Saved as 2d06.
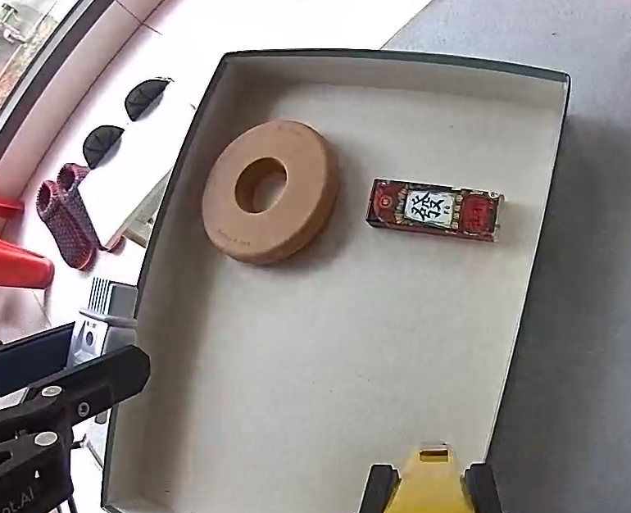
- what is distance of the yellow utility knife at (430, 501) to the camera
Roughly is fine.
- The yellow utility knife at (430, 501) is at a depth of 9 cm.
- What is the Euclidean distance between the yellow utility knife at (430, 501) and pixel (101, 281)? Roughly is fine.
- The estimated distance from pixel (101, 281) to the yellow utility knife at (430, 501) is 15 cm.
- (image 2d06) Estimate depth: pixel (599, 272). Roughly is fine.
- Pixel (599, 272) appears at a camera distance of 22 cm.
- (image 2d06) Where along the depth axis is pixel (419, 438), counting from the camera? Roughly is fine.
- The estimated depth of pixel (419, 438) from the camera is 23 cm.
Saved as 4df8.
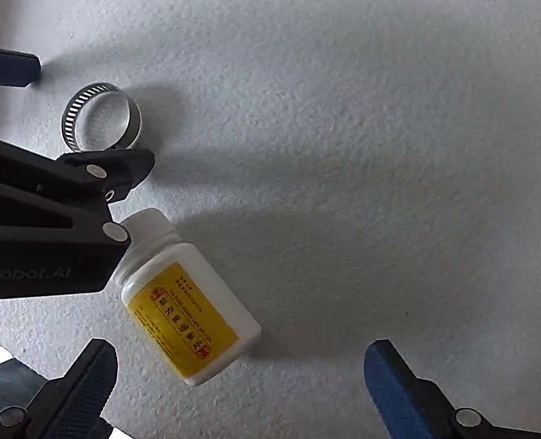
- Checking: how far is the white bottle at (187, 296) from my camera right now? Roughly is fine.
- The distance from the camera to the white bottle at (187, 296) is 12 cm.
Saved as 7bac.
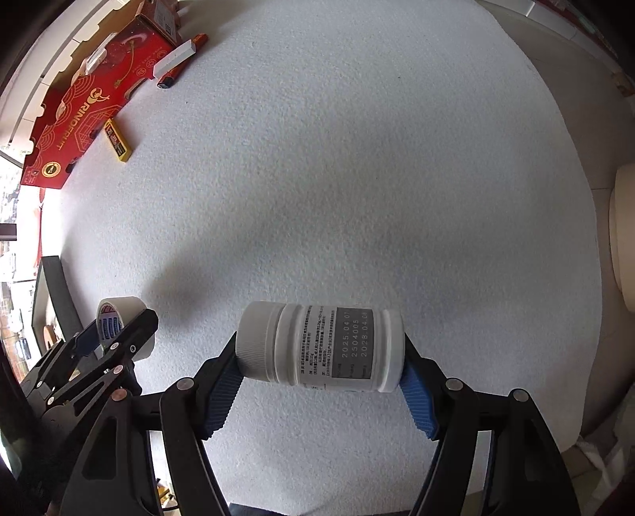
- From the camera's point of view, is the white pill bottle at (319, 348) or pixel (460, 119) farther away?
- Between pixel (460, 119) and the white pill bottle at (319, 348), the object deeper in the scene is pixel (460, 119).
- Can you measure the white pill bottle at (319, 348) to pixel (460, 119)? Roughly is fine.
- The Euclidean distance from the white pill bottle at (319, 348) to pixel (460, 119) measures 18 cm.
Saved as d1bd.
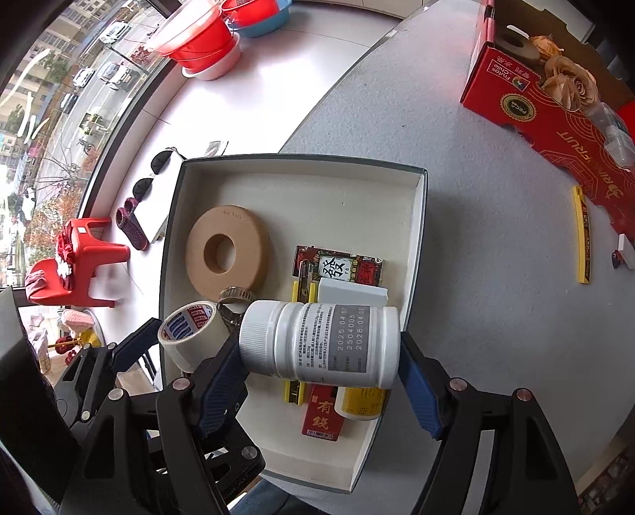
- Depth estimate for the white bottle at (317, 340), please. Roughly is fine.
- The camera's distance to the white bottle at (317, 340) comes out to 10 cm.
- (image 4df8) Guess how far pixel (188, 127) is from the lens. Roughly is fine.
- The estimated depth of pixel (188, 127) from the camera is 16 cm.
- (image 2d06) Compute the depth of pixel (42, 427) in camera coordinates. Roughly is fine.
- The camera sees pixel (42, 427) at a depth of 13 cm.
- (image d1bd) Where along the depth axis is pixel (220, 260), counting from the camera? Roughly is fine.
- The range from the camera to pixel (220, 260) is 21 cm.
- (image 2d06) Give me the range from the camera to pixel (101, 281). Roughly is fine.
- Pixel (101, 281) is at a depth of 19 cm.
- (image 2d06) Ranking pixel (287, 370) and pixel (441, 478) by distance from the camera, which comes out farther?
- Of pixel (287, 370) and pixel (441, 478), the one sitting further away is pixel (287, 370).
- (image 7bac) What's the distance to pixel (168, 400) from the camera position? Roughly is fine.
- Pixel (168, 400) lies at roughly 6 cm from the camera.
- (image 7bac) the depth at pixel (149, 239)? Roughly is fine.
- The depth at pixel (149, 239) is 17 cm.
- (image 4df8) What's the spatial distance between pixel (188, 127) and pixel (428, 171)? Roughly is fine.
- As the crow flies, pixel (188, 127) to pixel (428, 171) is 11 cm.
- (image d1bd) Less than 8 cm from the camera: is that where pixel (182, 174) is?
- No.
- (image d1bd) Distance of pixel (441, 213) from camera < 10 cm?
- No.
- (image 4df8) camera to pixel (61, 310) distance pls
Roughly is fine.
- By my estimate, pixel (61, 310) is 17 cm from the camera.
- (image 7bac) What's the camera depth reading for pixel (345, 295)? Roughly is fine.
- The z-distance from the camera to pixel (345, 295) is 15 cm.
